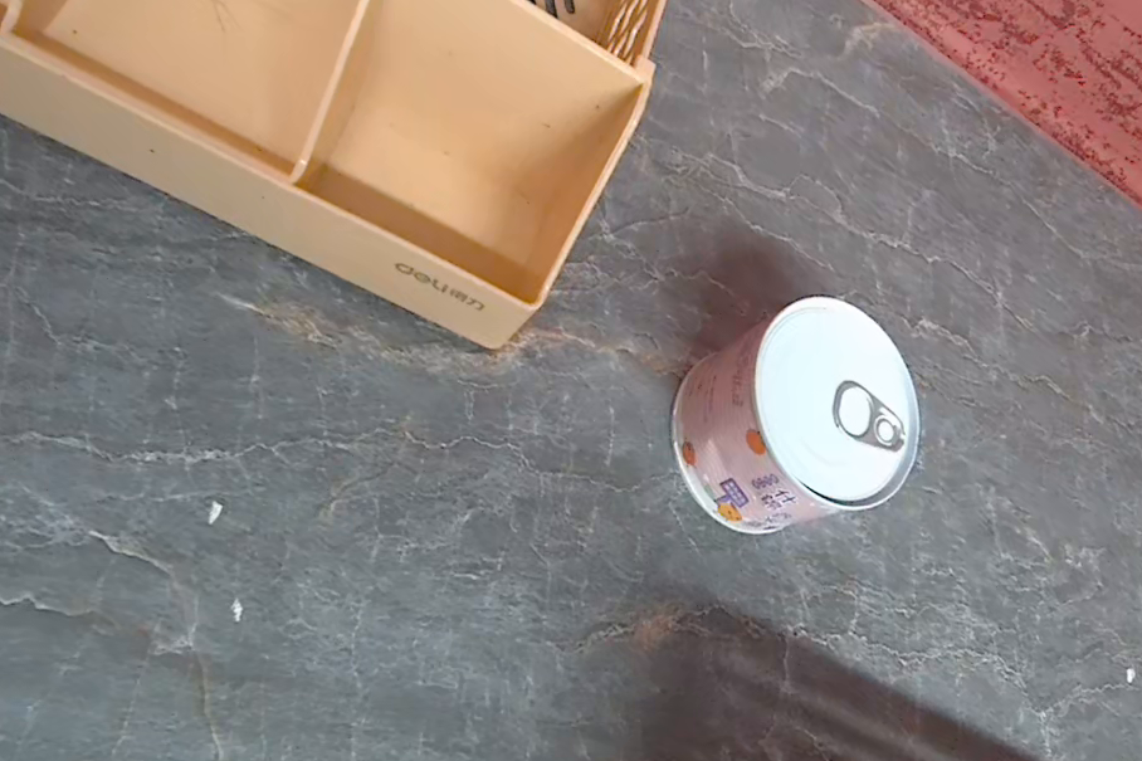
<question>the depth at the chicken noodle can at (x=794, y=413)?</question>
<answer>roughly 30.2 cm</answer>
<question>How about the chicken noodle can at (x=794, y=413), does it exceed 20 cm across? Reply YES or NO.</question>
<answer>NO</answer>
